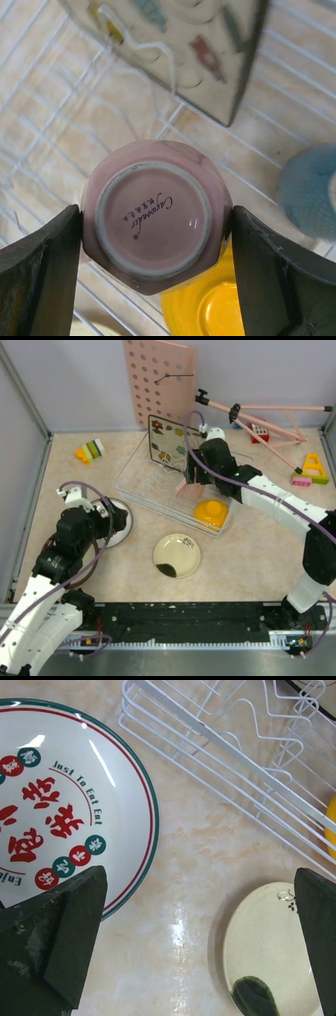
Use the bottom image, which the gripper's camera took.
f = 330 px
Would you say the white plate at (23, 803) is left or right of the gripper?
left

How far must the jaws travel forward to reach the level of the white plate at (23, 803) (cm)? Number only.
11.5

